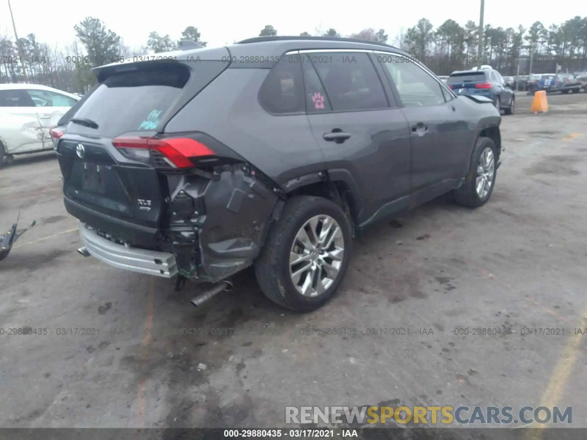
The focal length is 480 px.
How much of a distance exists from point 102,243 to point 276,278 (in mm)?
1228

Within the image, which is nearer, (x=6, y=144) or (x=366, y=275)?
(x=366, y=275)

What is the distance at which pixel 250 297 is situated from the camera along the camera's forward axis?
3836 mm

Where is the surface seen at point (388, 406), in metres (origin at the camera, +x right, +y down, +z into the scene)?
(0.51, 1.01, 2.58)

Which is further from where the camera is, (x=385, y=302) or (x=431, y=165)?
(x=431, y=165)

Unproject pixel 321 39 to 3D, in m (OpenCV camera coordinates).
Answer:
(0.23, -1.44, 3.80)

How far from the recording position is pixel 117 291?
4043 millimetres

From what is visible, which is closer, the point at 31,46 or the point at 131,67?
the point at 131,67

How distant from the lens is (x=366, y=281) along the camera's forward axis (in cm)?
397

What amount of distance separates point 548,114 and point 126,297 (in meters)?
16.7

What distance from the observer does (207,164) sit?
108 inches

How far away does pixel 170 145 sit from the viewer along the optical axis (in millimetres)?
2635

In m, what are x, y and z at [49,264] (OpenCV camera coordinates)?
(-2.40, 0.44, 4.68)

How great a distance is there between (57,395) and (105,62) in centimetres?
2513

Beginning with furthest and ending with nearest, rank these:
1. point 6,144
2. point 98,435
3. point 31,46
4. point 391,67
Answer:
point 31,46 → point 6,144 → point 391,67 → point 98,435

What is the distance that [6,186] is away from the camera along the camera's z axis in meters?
8.45

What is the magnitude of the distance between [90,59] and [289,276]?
74.2 ft

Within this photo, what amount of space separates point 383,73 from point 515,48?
218 ft

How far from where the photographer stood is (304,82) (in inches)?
136

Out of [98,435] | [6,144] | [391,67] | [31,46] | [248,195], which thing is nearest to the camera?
[98,435]

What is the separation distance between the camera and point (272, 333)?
130 inches

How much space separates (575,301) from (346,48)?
8.62ft

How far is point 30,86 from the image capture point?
35.1 feet
